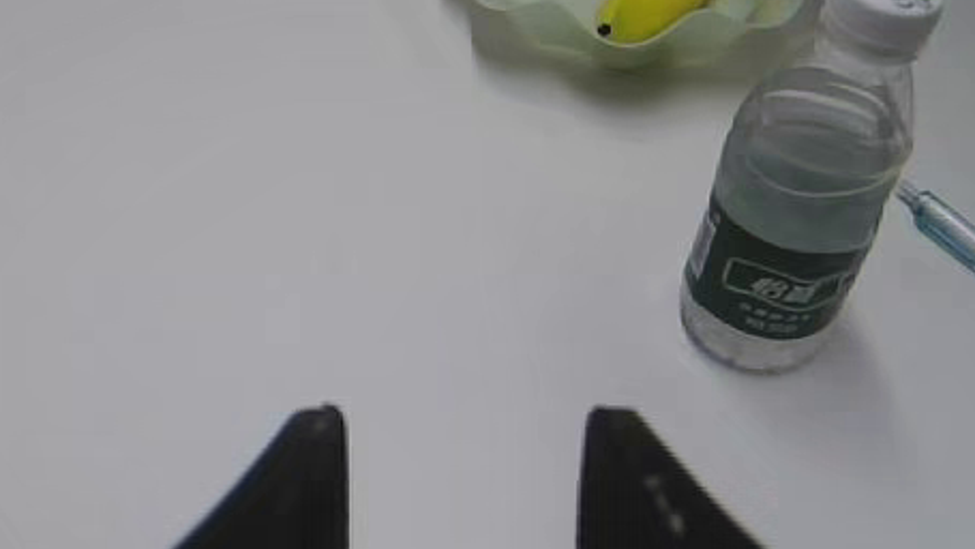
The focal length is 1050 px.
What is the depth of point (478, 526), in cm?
37.6
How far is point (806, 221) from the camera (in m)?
0.354
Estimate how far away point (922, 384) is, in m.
0.419
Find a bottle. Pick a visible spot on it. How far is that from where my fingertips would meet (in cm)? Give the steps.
Where the fingertips would meet: pixel (461, 511), depth ≈ 12.0 cm
Bottle: pixel (819, 142), depth ≈ 33.7 cm
Ahead = object depth - fingertip depth = 33.7 - 12.0 = 21.7 cm
Right of the fingertips ≈ 11.9 cm
Down from the fingertips ≈ -5.4 cm
Total distance = sqrt(ahead^2 + right^2 + down^2) = sqrt(21.7^2 + 11.9^2 + (-5.4)^2) = 25.3 cm
